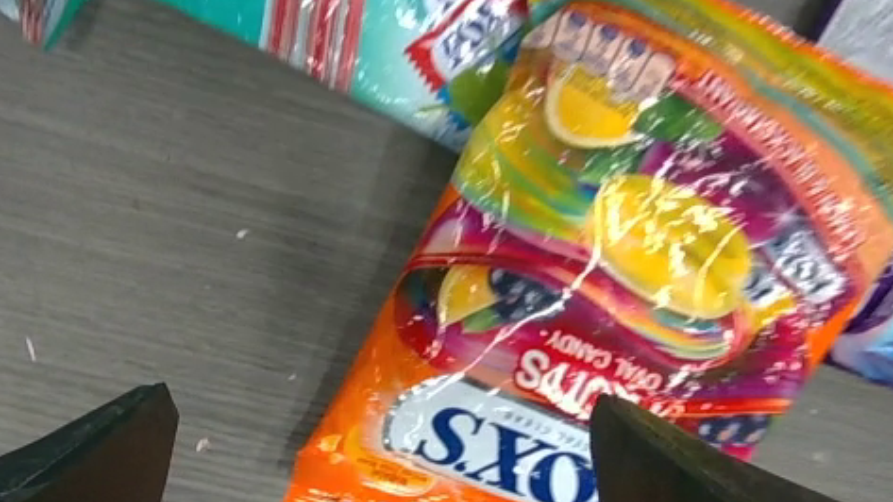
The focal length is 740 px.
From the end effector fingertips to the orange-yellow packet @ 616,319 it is 0.090 meters.
